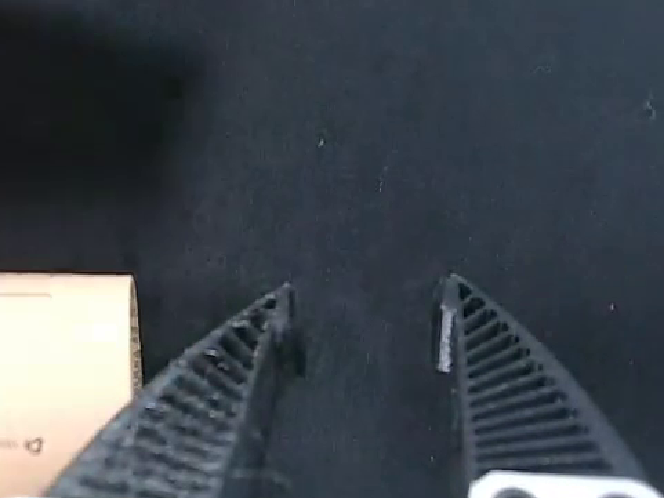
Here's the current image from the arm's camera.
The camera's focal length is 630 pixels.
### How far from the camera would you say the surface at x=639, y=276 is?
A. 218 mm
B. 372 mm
A.

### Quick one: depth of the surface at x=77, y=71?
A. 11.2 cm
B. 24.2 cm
B.

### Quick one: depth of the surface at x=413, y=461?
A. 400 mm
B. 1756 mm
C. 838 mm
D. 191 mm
D.

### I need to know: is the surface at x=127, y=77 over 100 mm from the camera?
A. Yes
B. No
A.

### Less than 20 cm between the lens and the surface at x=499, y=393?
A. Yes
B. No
A.

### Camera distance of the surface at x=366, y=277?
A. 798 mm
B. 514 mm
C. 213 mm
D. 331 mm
C.

